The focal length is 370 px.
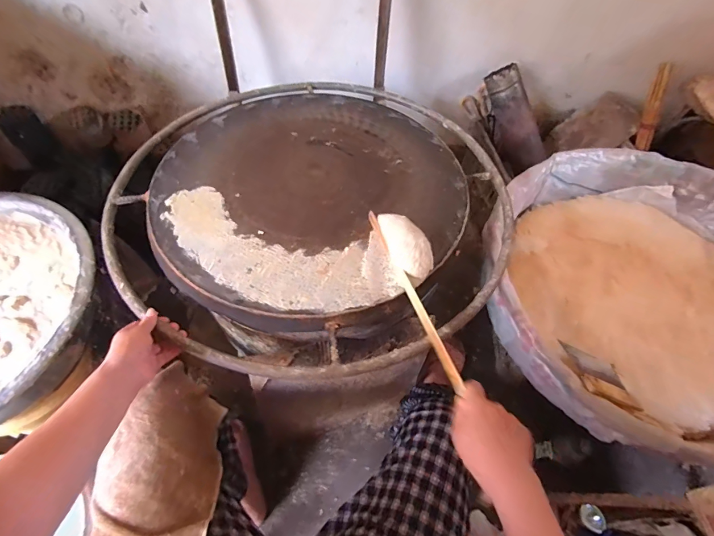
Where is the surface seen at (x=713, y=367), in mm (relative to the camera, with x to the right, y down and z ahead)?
(766, 215, 807)

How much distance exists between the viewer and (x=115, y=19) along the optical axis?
36.79 inches

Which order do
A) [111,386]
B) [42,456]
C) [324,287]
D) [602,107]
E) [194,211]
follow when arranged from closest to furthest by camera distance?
[42,456] < [111,386] < [324,287] < [194,211] < [602,107]

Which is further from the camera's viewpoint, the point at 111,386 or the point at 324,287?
the point at 324,287

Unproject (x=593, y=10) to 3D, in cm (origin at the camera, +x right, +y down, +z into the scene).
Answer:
(72.2, -78.6, 114.2)

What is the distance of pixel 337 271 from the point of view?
635 mm

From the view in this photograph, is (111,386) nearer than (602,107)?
Yes

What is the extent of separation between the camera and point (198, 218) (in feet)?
2.264

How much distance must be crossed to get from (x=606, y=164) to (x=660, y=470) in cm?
82.4

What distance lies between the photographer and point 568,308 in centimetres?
86.5

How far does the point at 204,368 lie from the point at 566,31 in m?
1.542

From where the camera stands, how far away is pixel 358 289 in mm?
614

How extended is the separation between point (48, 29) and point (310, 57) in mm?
687

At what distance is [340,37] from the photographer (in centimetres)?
107.2

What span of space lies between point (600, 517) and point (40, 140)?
183.9 cm

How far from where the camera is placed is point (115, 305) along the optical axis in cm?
79.3

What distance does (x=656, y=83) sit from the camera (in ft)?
3.877

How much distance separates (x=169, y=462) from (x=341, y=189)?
0.553 metres

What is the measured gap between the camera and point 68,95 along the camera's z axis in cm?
108.8

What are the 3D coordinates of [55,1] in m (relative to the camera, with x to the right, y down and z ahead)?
(-0.711, -0.626, 0.846)

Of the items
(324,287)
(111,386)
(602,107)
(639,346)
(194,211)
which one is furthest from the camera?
(602,107)

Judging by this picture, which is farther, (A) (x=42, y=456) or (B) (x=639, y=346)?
(B) (x=639, y=346)

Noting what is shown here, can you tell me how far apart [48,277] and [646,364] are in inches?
49.52
